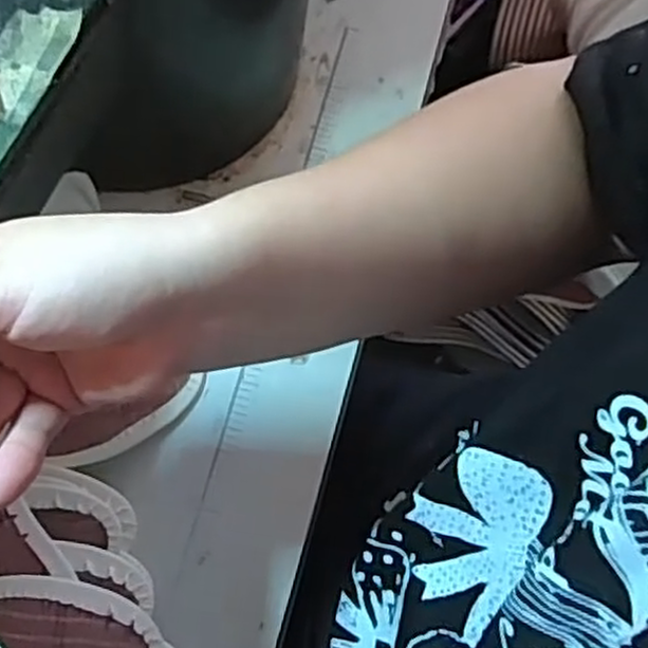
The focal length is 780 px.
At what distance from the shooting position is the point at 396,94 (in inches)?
21.91

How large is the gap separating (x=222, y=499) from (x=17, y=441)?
7.73 inches

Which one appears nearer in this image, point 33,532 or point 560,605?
point 560,605

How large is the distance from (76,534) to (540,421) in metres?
0.224

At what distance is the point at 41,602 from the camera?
31.1 cm

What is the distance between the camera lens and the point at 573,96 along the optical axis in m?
0.351

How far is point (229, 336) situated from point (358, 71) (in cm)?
33.5

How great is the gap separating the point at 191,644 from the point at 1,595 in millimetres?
131

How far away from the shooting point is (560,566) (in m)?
0.250

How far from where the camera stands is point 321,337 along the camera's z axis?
31.5 cm

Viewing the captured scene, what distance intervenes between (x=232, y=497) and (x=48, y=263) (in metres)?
0.233

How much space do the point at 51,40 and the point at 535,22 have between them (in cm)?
80.9

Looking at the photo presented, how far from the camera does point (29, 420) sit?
267 mm

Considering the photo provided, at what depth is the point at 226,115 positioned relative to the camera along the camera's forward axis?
518 millimetres

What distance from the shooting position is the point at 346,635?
0.374 meters

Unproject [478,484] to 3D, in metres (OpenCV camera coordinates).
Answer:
(0.056, 0.062, 0.308)

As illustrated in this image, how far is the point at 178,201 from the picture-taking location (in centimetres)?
49.8

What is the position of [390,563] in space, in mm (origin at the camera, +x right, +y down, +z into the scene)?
(29, 112, 363)

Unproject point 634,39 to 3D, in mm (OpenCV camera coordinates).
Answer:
(119, -111, 345)
